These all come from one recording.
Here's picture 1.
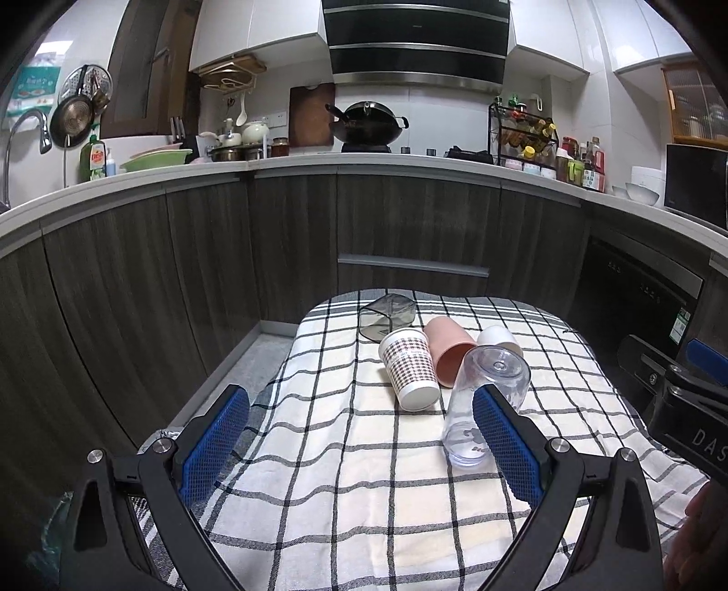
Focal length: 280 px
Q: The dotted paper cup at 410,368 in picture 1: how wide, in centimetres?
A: 5.9 cm
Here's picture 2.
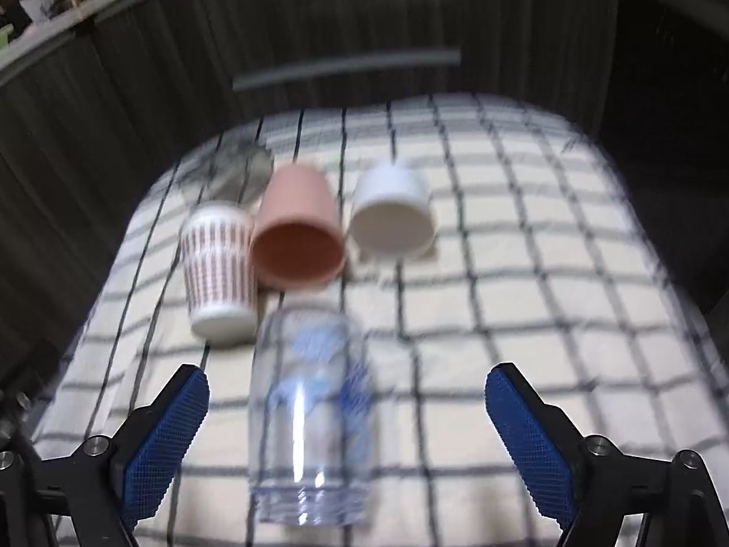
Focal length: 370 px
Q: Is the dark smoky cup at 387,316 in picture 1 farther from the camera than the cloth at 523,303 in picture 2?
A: yes
